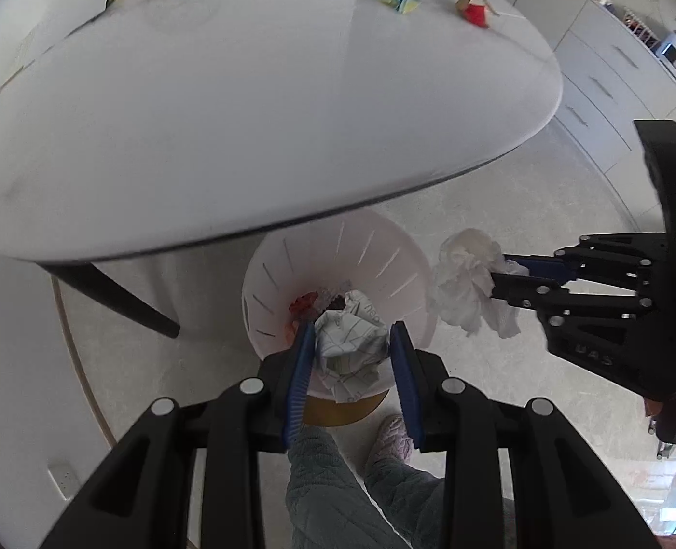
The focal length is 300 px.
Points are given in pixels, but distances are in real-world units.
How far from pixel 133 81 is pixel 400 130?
9.18 inches

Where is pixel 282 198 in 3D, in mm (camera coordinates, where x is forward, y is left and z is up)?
(149, 29, 39)

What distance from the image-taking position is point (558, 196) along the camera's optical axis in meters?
1.195

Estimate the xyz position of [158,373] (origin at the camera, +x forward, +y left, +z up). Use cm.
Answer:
(77.6, 56.7, -31.6)

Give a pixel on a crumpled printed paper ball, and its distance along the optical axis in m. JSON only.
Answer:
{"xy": [350, 347], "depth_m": 0.114}

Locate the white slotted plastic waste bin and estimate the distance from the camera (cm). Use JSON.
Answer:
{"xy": [337, 254], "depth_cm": 51.1}

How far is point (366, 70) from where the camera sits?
19.3 centimetres

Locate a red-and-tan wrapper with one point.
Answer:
(475,7)

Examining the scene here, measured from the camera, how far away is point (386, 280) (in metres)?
0.491

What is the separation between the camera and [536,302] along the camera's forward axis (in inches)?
5.20

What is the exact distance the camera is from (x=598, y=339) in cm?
8.9

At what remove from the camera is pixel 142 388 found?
752mm

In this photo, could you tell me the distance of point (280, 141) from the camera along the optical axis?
0.528 feet

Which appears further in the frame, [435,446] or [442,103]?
[442,103]

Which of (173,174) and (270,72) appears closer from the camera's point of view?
(173,174)

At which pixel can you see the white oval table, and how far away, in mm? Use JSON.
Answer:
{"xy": [260, 116], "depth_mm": 166}

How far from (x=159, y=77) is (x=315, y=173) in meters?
0.176

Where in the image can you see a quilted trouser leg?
[337,502]

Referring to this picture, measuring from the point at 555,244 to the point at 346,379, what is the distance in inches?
55.03

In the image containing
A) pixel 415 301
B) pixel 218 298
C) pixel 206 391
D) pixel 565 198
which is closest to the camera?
pixel 415 301

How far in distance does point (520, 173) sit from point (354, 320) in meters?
1.483

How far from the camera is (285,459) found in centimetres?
75.6
